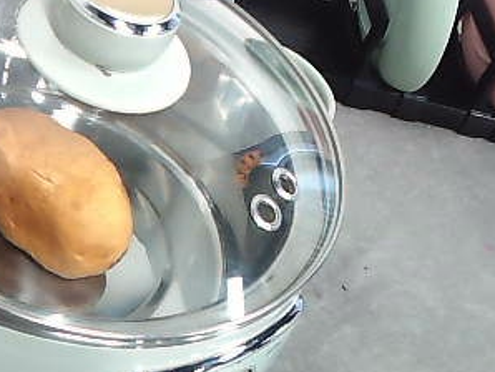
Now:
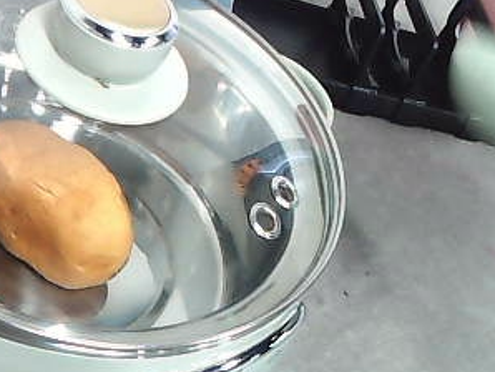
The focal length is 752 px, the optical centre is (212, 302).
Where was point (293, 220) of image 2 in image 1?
[293, 212]
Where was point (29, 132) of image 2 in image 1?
[29, 119]
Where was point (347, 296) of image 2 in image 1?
[346, 290]
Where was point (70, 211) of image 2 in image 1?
[69, 200]
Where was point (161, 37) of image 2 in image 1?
[164, 25]
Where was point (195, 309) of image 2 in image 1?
[193, 300]
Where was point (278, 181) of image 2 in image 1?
[279, 173]
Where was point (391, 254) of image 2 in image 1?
[389, 249]
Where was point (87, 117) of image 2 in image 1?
[88, 105]
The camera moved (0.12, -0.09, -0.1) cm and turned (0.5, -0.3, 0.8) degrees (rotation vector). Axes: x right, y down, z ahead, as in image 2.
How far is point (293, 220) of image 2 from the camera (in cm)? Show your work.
Same point in image 1: (293, 212)
Lens distortion: small
Corrected for the turn = (293, 212) rotated by (-0.5, 0.3, -0.8) degrees = (296, 217)
Parallax in x = 296 - 293 = 3 px, too small to triangulate
Estimated depth ≈ 34.6 cm
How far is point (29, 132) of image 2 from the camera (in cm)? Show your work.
Same point in image 1: (29, 119)
Lens distortion: small
Corrected for the turn = (29, 119) rotated by (-0.5, 0.3, -0.8) degrees = (31, 129)
Parallax in y = 129 - 132 = -3 px, too small to triangulate
Estimated depth ≈ 36.7 cm
